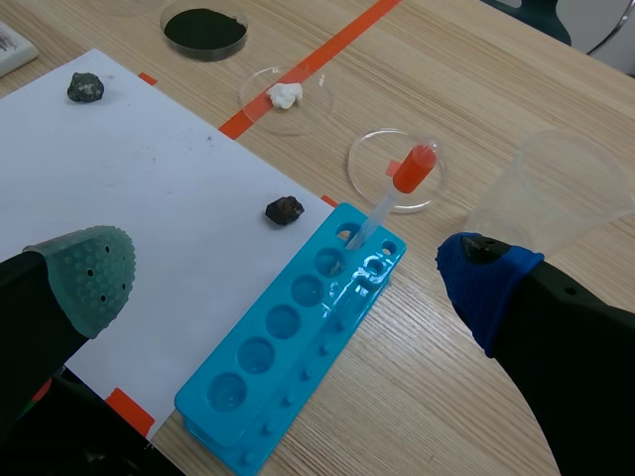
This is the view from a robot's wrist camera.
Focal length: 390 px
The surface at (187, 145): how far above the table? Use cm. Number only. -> 0.0
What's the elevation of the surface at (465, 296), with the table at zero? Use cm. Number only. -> 18.1
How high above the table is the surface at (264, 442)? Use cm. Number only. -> 3.5
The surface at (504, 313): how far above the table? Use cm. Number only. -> 19.1
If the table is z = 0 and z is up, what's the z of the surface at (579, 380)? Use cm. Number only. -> 20.5
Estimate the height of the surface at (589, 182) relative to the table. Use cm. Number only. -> 6.8
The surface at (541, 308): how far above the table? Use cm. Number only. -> 20.3
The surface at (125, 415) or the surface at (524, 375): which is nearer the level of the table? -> surface at (125, 415)
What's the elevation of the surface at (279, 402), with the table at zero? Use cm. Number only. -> 4.2
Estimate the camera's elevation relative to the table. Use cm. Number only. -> 27.4
